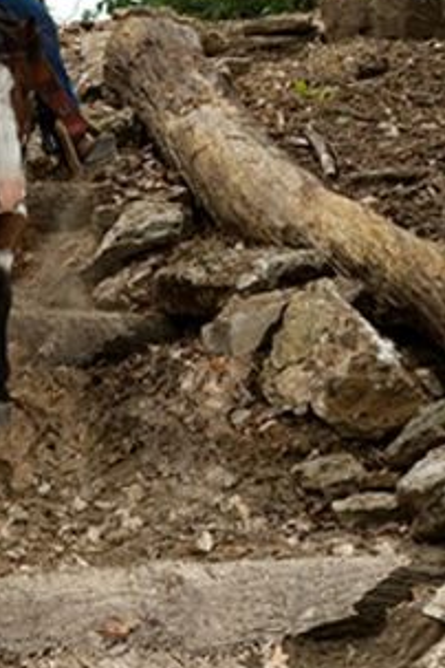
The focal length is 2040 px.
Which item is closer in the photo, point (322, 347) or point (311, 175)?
point (322, 347)

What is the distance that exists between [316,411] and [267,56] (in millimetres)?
6867

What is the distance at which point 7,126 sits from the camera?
28.6 ft

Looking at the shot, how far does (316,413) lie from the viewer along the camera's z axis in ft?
30.2

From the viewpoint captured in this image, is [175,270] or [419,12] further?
[419,12]

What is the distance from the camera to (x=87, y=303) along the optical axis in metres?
11.2

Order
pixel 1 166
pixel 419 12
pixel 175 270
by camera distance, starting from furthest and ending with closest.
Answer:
pixel 419 12
pixel 175 270
pixel 1 166

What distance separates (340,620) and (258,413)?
2.50 meters

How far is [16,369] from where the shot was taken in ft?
33.4

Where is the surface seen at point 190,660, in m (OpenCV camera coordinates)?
(-0.11, 1.09, 6.80)

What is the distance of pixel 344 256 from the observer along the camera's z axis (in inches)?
401

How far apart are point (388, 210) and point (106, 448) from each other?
9.06ft

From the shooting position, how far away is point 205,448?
9.27m

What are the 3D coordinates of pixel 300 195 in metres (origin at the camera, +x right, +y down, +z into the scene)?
(0.41, -0.74, 10.87)

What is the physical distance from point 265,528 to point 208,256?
2.65m

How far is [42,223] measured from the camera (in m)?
12.2

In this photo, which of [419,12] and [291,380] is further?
[419,12]

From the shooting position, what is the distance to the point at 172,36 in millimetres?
13841

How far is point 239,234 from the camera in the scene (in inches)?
440

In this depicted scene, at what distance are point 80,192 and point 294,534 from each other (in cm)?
456

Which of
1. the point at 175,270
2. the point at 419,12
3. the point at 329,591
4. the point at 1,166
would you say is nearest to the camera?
the point at 329,591

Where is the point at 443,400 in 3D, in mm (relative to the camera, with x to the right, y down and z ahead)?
(967, 290, 8951)

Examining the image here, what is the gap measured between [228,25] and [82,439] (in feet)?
25.4
